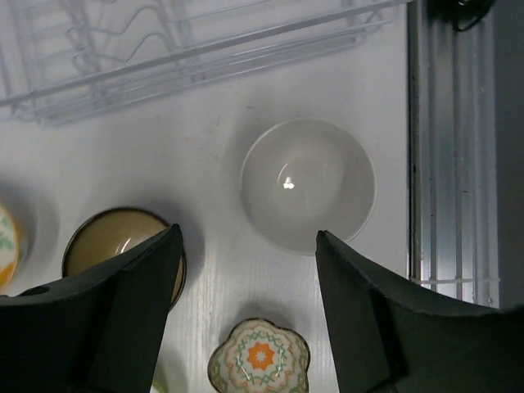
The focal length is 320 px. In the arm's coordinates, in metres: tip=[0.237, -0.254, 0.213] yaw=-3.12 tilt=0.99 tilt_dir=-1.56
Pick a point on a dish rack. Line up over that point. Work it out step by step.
Dish rack: pixel (79, 59)
Where the gripper would land: (253, 234)
Offset right in the picture ≈ -0.204 m
Offset up in the picture ≈ 0.197 m
Picture right, in the arm's axes = (cos(yaw), sin(yaw)) = (cos(-3.12), sin(-3.12)) = (-1.000, -0.022)
Picture up, in the arm's axes = (-sin(yaw), cos(yaw)) = (0.022, -1.000)
Move = offset right × picture right + offset up × picture up = -0.204 × (-1.000, -0.022) + 0.197 × (0.022, -1.000) = (0.208, -0.193) m
Target = tip + move = (0.237, -0.254) + (0.208, -0.193) = (0.445, -0.447) m
Length of the move = √(0.208² + (-0.193)²) = 0.284 m
Already lined up (within 0.02 m)? 0.284 ≥ 0.02, so no
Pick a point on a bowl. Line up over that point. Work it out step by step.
Bowl: pixel (308, 180)
Where the gripper would land: (253, 234)
Offset right in the picture ≈ 0.058 m
Offset up in the picture ≈ 0.061 m
Picture right, in the arm's axes = (cos(yaw), sin(yaw)) = (cos(-3.12), sin(-3.12)) = (-1.000, -0.022)
Picture up, in the arm's axes = (-sin(yaw), cos(yaw)) = (0.022, -1.000)
Move = offset right × picture right + offset up × picture up = 0.058 × (-1.000, -0.022) + 0.061 × (0.022, -1.000) = (-0.057, -0.062) m
Target = tip + move = (0.237, -0.254) + (-0.057, -0.062) = (0.180, -0.316) m
Length of the move = √((-0.057)² + (-0.062)²) = 0.084 m
Already lined up (within 0.02 m)? 0.084 ≥ 0.02, so no
